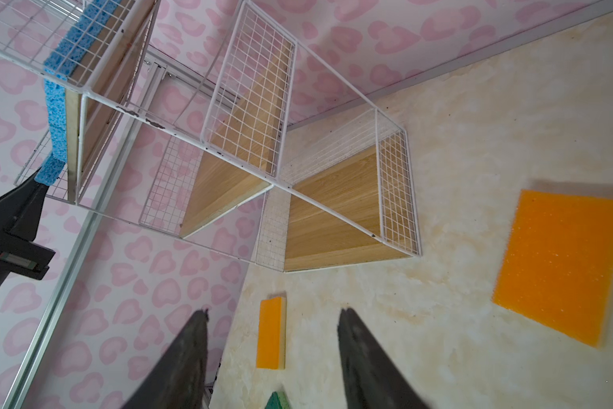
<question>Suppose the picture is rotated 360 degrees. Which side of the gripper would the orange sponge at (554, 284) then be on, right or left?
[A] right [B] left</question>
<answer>[A] right</answer>
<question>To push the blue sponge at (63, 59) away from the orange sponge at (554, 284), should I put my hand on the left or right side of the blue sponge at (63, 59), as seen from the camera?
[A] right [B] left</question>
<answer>[A] right</answer>
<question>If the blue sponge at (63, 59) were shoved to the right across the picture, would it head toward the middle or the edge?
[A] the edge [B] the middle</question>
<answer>[B] the middle</answer>
